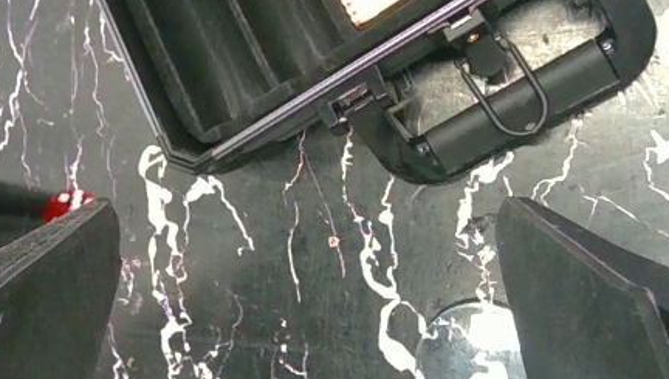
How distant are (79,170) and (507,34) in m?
0.271

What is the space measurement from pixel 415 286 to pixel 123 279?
0.182m

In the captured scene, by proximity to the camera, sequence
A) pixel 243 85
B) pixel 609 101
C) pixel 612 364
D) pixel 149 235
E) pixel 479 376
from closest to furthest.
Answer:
pixel 612 364 < pixel 609 101 < pixel 479 376 < pixel 243 85 < pixel 149 235

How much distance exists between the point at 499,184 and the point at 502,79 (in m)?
0.051

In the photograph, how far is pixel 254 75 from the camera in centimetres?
36.0

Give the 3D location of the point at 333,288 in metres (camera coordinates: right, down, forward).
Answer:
(-0.001, 0.052, 0.364)

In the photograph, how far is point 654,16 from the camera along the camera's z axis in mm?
302

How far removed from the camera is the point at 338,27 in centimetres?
32.8

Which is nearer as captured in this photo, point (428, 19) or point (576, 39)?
point (428, 19)

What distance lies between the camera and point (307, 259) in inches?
14.51

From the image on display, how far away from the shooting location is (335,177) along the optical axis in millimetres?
361

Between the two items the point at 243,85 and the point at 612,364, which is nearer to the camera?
the point at 612,364

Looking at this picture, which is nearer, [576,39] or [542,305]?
[542,305]

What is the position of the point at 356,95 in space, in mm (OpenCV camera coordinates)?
(10, -44, 310)

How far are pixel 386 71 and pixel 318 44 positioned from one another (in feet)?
0.166

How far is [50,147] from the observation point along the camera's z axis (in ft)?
1.406

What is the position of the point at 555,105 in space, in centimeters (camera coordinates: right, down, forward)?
(9.9, -3.8, 30.3)

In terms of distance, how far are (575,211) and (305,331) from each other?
15.4 cm

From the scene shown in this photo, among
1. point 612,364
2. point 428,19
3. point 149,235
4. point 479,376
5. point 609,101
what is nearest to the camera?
point 612,364

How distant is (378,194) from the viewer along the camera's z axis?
0.353 metres

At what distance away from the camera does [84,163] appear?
16.50 inches

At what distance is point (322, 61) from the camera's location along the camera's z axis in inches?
12.46

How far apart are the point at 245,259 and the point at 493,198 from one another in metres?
0.141
